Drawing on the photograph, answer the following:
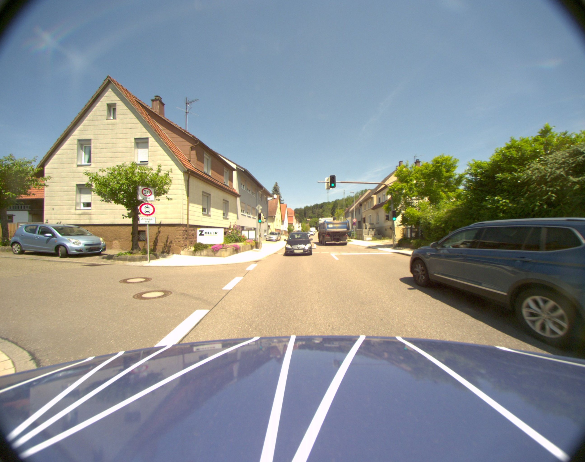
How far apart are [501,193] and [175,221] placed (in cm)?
1602

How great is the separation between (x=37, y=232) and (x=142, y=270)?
5.77m

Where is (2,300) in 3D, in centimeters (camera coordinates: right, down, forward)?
(-639, 147, 450)

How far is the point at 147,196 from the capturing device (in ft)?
29.5

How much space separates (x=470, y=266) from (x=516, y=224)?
578 cm

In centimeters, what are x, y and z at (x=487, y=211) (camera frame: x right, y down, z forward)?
(763, -86, 810)

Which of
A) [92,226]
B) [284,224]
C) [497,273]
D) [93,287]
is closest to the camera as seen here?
[497,273]

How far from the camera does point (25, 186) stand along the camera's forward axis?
1022 cm

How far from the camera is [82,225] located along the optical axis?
40.4ft

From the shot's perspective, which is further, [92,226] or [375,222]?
[375,222]

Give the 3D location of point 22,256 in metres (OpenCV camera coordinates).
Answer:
(-12.36, 1.06, 9.37)

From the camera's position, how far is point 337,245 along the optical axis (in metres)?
23.6

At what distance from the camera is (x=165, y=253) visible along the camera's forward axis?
11.9 m

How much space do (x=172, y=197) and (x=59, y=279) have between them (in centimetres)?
512

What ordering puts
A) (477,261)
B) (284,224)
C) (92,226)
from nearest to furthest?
(477,261) < (92,226) < (284,224)

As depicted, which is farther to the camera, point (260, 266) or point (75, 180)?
point (75, 180)

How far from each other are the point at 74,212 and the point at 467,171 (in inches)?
836

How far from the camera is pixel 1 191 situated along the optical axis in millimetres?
9596

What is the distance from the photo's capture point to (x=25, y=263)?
8307 mm

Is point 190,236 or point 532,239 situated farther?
point 190,236

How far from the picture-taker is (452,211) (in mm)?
10517

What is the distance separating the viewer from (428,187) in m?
15.5

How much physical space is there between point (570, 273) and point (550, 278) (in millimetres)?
185
